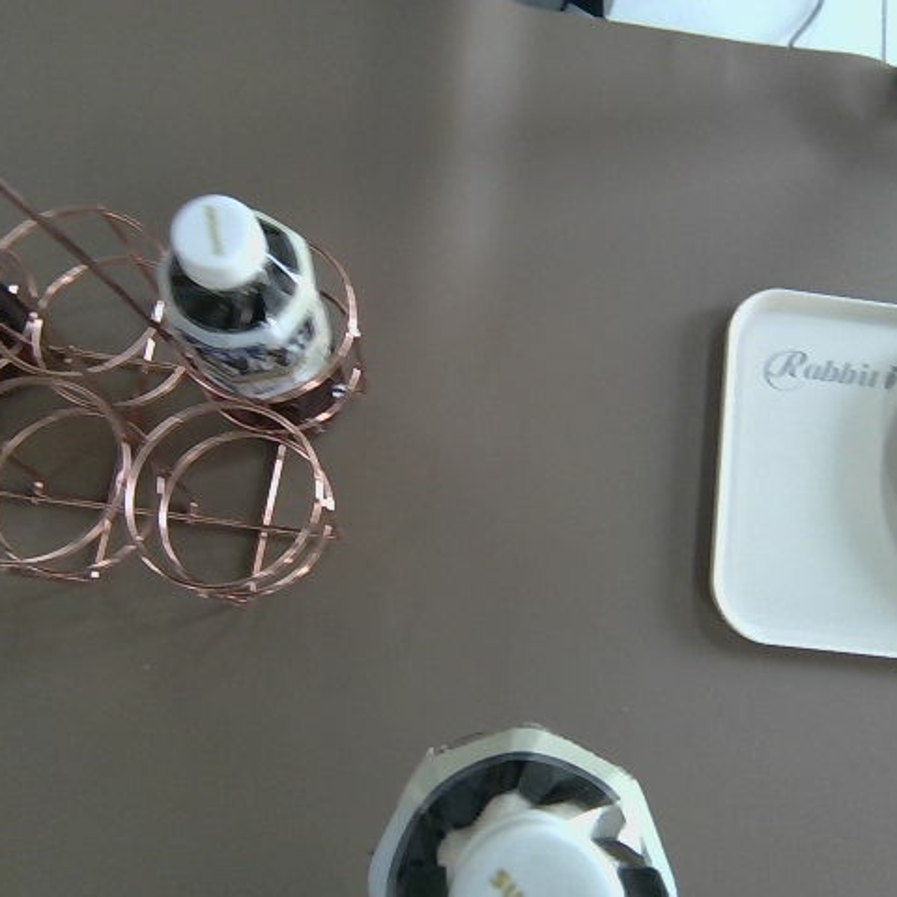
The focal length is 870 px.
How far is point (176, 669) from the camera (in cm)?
47.8
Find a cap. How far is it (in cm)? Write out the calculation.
Pixel: (219, 243)
Endpoints: (195, 198), (243, 285)
Span in the image = √((243 - 195)² + (285 - 198)²) = 99 px
Real span ≈ 3.4 cm
Distance from the camera = focal length × real span / span in the image = 870 × 3.4 / 99 = 29.9 cm
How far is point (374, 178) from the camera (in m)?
0.554
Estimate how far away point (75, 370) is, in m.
0.510
